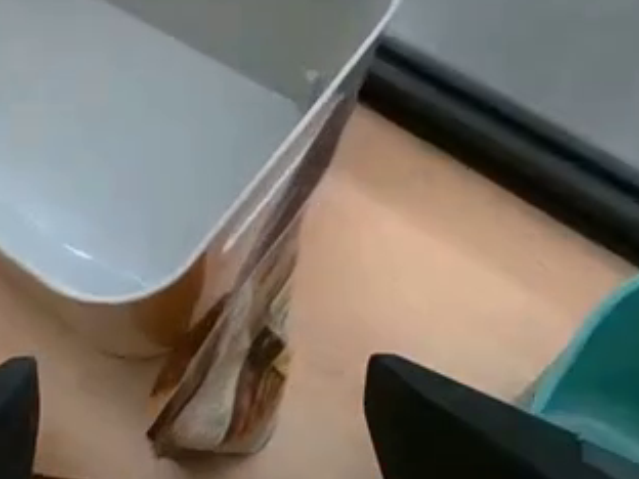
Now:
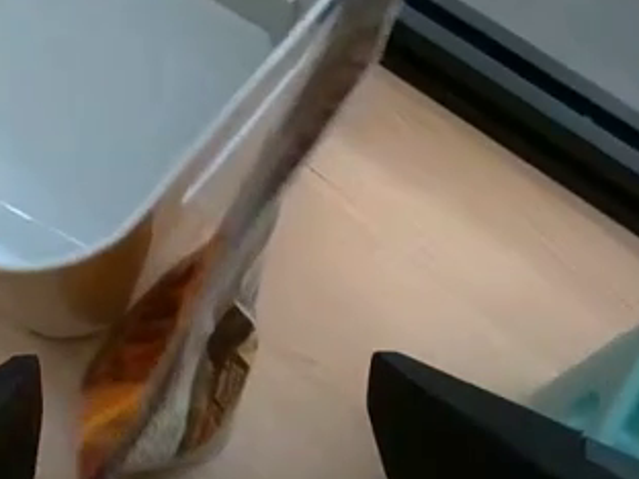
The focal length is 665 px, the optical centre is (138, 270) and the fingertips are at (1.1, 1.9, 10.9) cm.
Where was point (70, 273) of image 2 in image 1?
[139, 306]
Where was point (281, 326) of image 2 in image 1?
[312, 345]
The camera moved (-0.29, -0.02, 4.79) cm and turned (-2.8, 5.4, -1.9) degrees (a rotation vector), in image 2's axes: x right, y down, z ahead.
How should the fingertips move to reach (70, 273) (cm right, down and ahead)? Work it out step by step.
Match in image 1: (139, 306)
Lens distortion: small
Without the rotation = (139, 306) rotated by (2.8, -5.4, 1.9) degrees = (76, 273)
Disparity in x = 76 - 70 = 6 px, too small to triangulate
Depth ≈ 12.2 cm
Right of the camera = (x - centre x) × depth / focal length = (70 - 138) × 12.2 / 665 = -1.2 cm
Down from the camera = (y - centre y) × depth / focal length = (273 - 270) × 12.2 / 665 = 0.1 cm
Offset = (right, down, depth) - fingertips = (-1.2, 0.1, 12.2) - (1.1, 1.9, 10.9) = (-2.3, -1.8, 1.3) cm
Between the fingers? no
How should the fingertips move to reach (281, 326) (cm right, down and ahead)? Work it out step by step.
Match in image 1: (312, 345)
Lens distortion: small
Without the rotation = (312, 345) rotated by (2.8, -5.4, 1.9) degrees = (244, 316)
Disparity in x = 244 - 281 = -37 px
Pixels from centre = 244 - 138 = 106 px
Depth = (focal length × move right - pixels from centre × move ahead) / disparity = (665 × (-0.29) - 106 × 4.79) / (-37) = (-192.85 - 507.74) / (-37) = -700.59 / (-37) = 18.9 cm
Right of the camera = (x - centre x) × depth / focal length = (281 - 138) × 18.9 / 665 = 4.1 cm
Down from the camera = (y - centre y) × depth / focal length = (326 - 270) × 18.9 / 665 = 1.6 cm
Offset = (right, down, depth) - fingertips = (4.1, 1.6, 18.9) - (1.1, 1.9, 10.9) = (3.0, -0.3, 8.0) cm
Between the fingers? no
